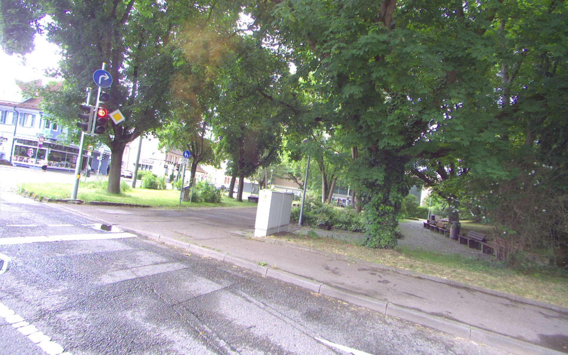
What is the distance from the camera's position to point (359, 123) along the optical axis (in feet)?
22.5

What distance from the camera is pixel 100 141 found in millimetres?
13821

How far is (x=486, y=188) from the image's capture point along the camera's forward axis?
700 cm

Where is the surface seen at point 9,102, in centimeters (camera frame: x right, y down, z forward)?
(-3528, -1025, 3741)

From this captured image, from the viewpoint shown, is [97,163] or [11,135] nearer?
[11,135]

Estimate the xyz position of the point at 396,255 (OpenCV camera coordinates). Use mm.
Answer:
(2993, 1822, 7852)

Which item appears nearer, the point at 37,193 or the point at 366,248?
the point at 366,248

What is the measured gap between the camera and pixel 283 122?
32.4 ft

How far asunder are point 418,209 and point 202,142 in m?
40.5

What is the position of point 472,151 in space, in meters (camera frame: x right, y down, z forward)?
(3.99, -0.70, 6.22)

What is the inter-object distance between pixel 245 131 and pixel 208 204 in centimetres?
941

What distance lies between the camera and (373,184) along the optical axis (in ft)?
28.8

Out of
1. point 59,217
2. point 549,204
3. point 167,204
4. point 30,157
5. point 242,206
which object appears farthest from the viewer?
point 30,157

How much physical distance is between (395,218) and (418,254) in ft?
4.78

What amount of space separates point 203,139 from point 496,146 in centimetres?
2755

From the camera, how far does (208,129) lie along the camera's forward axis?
29848mm

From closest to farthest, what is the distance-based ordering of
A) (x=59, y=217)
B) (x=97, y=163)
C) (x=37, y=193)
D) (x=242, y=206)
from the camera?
(x=59, y=217)
(x=37, y=193)
(x=242, y=206)
(x=97, y=163)

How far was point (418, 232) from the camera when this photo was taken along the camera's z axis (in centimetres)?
1972

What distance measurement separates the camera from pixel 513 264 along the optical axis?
7.85 meters

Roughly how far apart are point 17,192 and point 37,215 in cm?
564

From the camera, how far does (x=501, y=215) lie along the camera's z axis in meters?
7.95

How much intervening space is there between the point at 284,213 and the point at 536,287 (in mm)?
6588

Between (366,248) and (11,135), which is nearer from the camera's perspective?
(366,248)
